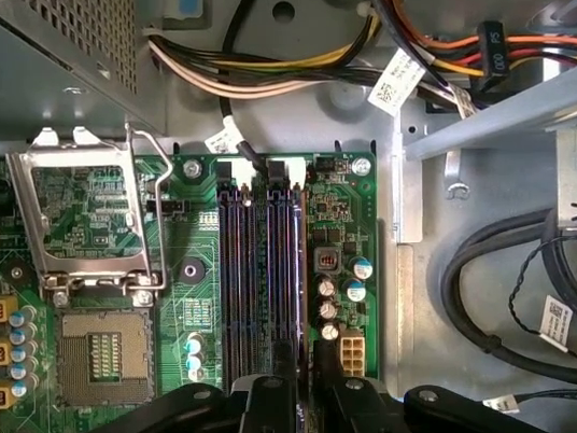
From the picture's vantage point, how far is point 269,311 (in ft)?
0.546

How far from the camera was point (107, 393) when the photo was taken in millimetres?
178

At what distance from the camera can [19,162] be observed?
15.4 centimetres

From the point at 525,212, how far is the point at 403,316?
0.074 m

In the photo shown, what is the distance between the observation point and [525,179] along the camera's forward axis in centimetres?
19.8

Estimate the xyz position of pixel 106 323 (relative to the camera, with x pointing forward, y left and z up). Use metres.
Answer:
(0.177, 0.078, -0.046)

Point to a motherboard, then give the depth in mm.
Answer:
(339, 210), 183 mm

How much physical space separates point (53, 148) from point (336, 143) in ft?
0.375

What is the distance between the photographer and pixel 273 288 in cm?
16.7

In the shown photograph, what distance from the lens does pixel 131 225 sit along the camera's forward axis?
16.5 centimetres

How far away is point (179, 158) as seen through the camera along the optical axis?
0.588 feet

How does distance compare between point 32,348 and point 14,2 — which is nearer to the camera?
point 14,2

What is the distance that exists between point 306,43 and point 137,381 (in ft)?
0.542

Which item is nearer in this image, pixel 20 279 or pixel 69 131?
pixel 69 131

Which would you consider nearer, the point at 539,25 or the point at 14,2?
the point at 14,2

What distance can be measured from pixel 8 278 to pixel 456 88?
0.196 meters

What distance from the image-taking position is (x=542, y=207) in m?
0.198

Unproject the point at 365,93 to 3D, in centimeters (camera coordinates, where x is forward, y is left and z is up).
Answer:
(19.3, -3.5, 5.6)
